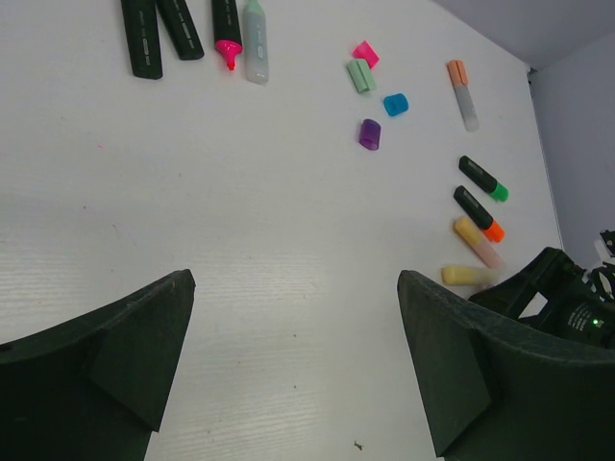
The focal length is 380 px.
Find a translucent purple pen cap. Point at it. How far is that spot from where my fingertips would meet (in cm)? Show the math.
Where the fingertips would meet: at (295, 277), depth ≈ 14.9 cm
Translucent purple pen cap: at (370, 129), depth ≈ 44.5 cm
Forward = object depth − fingertip depth = 44.5 − 14.9 = 29.6 cm
Right of the fingertips ≈ 7.7 cm
Down from the fingertips ≈ -14.3 cm
Total distance = √(forward² + right² + down²) = √(29.6² + 7.7² + (-14.3)²) = 33.8 cm
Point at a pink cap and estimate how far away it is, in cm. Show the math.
Location: (363, 52)
Edges: (357, 46), (375, 64)
Apparent size = √((375 − 357)² + (64 − 46)²) = 25 px
Actual size ≈ 3.1 cm
Distance = focal length × actual size ÷ apparent size = 380 × 3.1 ÷ 25 = 47.1 cm
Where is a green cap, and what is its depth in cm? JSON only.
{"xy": [501, 194], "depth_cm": 58.3}
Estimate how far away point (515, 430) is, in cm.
6.9
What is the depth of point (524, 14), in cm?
66.4
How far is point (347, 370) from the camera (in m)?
0.369
